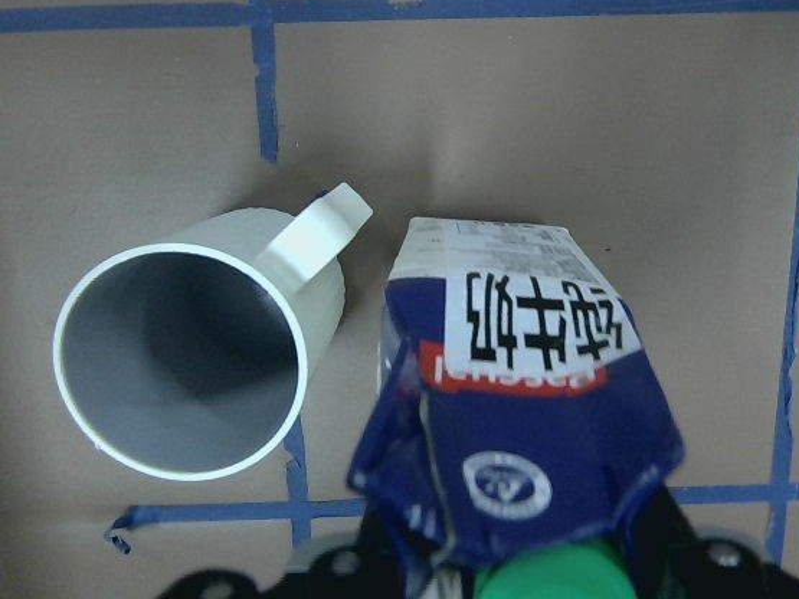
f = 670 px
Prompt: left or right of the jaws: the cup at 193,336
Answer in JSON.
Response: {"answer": "left"}

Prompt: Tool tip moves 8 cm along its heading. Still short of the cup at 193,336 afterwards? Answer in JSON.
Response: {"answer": true}

